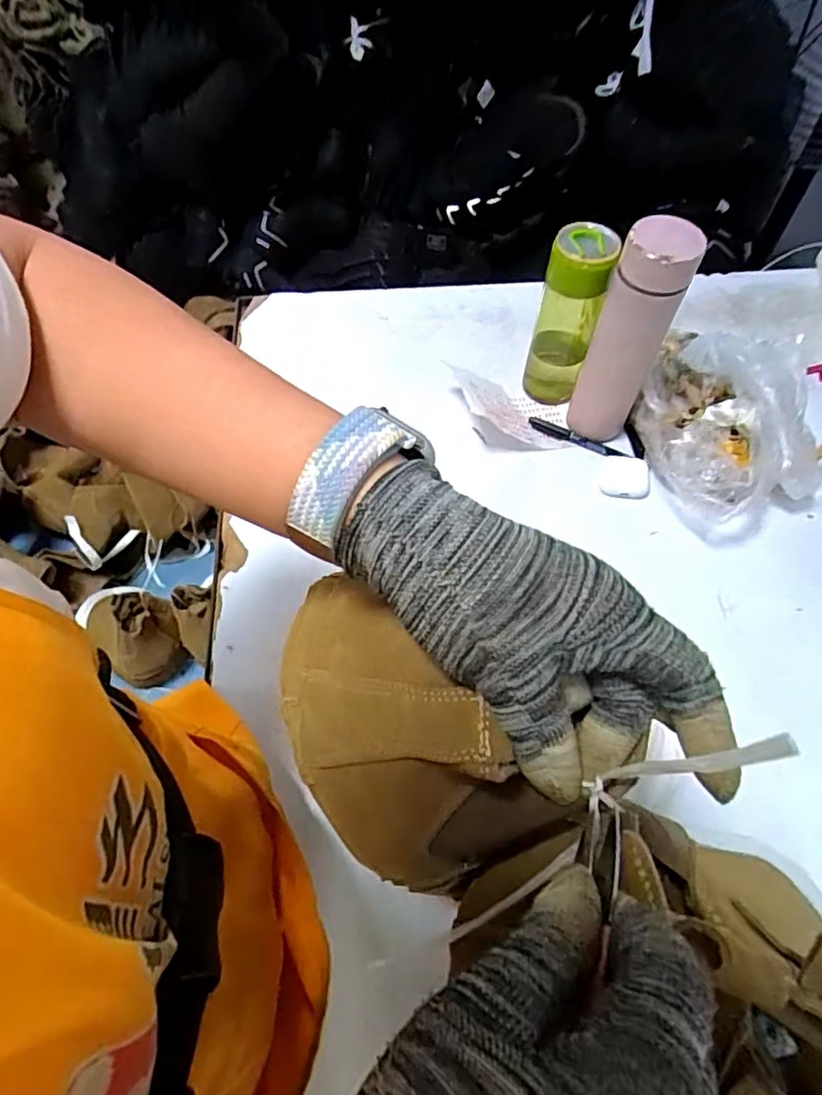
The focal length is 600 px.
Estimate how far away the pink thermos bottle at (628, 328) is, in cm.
59.8
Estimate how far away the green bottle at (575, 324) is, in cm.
64.5
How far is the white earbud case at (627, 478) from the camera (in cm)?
65.2
